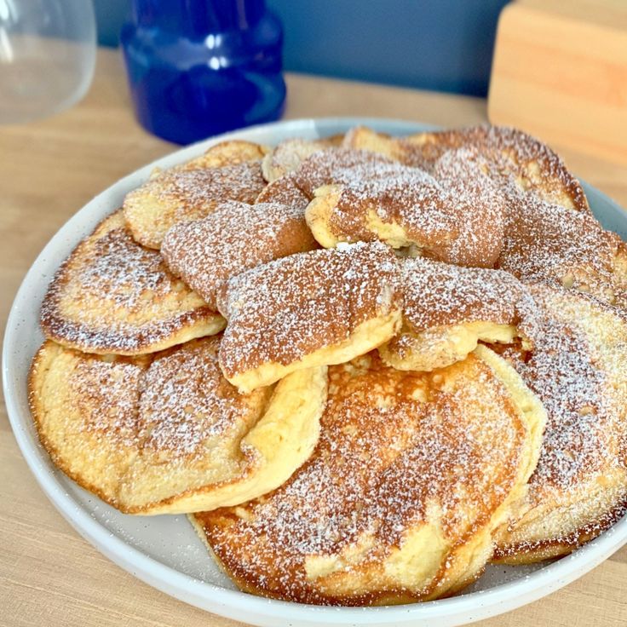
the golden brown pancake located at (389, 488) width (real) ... 115 mm
